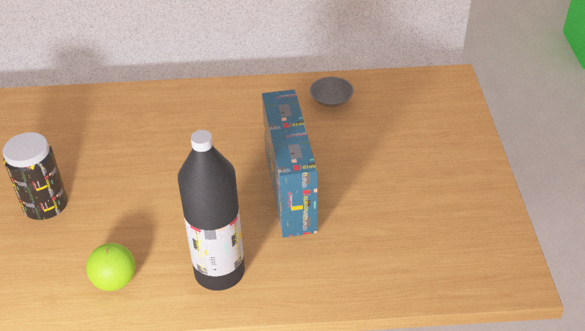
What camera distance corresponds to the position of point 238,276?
1305 millimetres

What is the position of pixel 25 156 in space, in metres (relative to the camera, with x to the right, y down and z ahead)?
(-0.460, -0.016, 1.328)

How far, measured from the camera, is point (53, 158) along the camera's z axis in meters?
1.369

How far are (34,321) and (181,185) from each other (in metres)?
0.361

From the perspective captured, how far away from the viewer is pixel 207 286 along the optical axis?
1.299 m

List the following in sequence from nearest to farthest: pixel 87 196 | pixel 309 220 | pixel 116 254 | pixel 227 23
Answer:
pixel 116 254 < pixel 309 220 < pixel 87 196 < pixel 227 23

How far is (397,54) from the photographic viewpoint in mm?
1852

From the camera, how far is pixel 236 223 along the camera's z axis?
1221 millimetres

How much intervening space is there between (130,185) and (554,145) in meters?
1.692

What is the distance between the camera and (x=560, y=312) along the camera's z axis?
1.271m

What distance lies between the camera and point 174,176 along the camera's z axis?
150.0cm

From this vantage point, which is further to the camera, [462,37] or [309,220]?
[462,37]

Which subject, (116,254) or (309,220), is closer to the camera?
(116,254)

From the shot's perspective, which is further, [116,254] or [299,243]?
[299,243]

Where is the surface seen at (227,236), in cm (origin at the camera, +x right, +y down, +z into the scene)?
(-10.2, 11.3, 121.9)

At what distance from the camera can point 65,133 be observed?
1.598m

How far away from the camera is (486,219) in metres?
1.406

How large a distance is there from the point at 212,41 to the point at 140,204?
51.1cm

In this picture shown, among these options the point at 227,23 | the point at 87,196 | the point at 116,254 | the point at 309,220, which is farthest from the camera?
the point at 227,23

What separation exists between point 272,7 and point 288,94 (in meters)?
0.387

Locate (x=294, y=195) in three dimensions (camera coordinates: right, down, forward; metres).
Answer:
(0.004, 0.051, 1.312)

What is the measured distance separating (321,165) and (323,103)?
0.527 feet

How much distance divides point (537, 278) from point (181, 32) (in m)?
0.957
